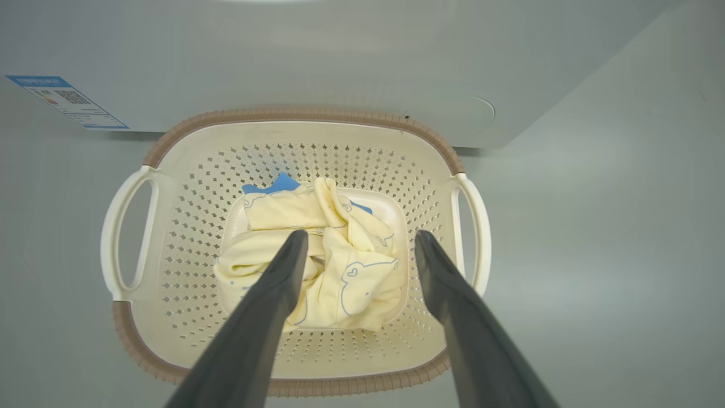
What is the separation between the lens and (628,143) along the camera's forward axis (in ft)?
1.521

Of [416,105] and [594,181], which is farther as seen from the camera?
[594,181]

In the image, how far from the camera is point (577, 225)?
40.8cm

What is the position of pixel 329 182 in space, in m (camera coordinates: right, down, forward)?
(-0.033, -0.016, 0.296)

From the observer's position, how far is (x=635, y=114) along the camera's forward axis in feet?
1.587

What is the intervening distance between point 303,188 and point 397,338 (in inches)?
7.39

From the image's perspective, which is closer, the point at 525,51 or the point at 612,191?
the point at 525,51

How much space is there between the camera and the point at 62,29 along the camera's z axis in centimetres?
20.5

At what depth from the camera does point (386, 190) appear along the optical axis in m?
0.354

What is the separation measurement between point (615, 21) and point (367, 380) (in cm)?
31.3

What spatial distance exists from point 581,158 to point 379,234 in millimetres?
384

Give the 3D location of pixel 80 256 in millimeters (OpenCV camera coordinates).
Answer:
(-355, 73, 341)

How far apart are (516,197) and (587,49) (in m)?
0.238

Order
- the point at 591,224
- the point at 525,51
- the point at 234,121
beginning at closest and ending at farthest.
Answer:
the point at 525,51, the point at 234,121, the point at 591,224

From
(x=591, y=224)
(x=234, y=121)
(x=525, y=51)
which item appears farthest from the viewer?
(x=591, y=224)

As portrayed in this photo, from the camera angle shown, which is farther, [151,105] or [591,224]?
[591,224]

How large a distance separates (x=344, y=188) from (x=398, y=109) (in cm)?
11.7

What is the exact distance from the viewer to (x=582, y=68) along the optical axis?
232 millimetres

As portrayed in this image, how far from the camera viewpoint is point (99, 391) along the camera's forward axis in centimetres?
30.2

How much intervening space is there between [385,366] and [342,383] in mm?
39

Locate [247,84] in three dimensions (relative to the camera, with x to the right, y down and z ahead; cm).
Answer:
(-10.9, -11.0, 26.8)

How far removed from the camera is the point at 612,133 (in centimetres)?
46.6

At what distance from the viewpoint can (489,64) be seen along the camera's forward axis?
0.234 m
